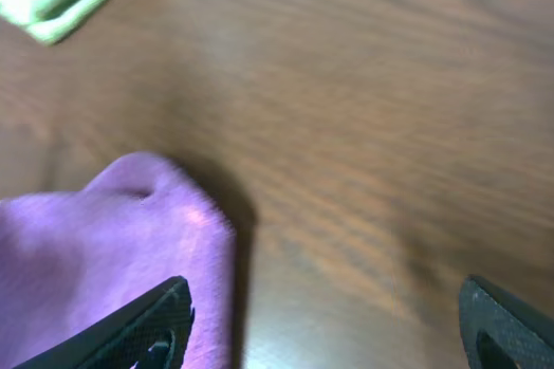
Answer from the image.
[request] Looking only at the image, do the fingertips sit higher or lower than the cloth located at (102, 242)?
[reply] In the image, the fingertips appear lower than the cloth located at (102, 242).
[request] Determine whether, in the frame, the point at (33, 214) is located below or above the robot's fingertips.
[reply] In the frame, the point at (33, 214) is above the robot's fingertips.
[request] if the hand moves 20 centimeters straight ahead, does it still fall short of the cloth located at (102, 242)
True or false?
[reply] false
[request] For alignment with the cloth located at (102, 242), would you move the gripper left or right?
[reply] In this image, the cloth located at (102, 242) sits on the gripper's left.
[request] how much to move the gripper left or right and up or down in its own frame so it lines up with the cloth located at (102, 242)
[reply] To center the cloth located at (102, 242) on the tool axis, the gripper moves 15.1 centimeters left and 6.8 centimeters down.
